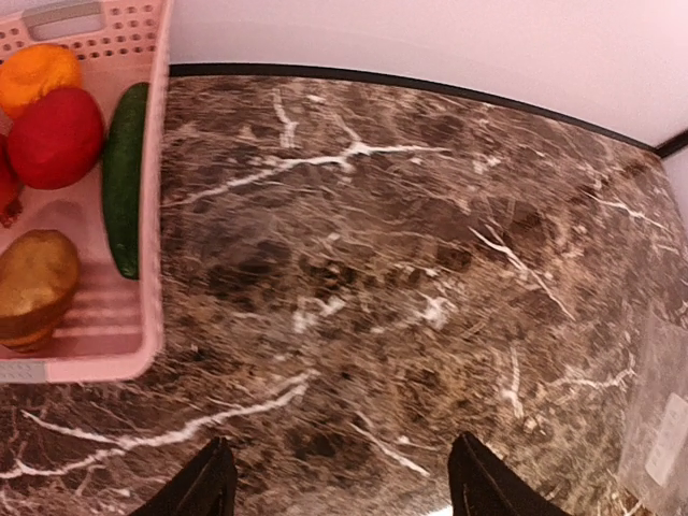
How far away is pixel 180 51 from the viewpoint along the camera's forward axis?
30.5 cm

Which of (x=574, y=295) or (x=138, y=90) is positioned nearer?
(x=138, y=90)

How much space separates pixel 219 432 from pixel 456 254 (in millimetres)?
252

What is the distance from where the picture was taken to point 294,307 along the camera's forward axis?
276 mm

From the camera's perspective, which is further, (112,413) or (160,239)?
(160,239)

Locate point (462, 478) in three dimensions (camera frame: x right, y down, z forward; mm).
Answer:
(33, 57, 80)

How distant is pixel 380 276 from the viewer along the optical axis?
302 mm

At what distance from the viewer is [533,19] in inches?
12.27

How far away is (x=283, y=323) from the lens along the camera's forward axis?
0.888 feet

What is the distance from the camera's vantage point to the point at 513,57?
372 mm

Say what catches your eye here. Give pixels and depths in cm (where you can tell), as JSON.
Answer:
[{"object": "orange fruit", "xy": [38, 75], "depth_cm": 20.4}, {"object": "small white label", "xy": [669, 453]}, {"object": "cucumber", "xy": [124, 177], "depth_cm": 22.4}, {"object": "pink basket", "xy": [154, 226]}, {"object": "red fruit", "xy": [54, 139], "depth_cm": 19.1}]

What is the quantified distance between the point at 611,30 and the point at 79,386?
66.5cm

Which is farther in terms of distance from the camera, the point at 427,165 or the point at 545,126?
the point at 545,126

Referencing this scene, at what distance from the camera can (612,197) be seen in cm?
44.6

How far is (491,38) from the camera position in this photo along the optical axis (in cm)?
34.4

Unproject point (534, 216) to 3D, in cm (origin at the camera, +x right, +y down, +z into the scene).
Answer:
(22.8, -4.8, 37.6)

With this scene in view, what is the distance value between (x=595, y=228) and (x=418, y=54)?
321mm

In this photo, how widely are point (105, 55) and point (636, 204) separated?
75.8 centimetres
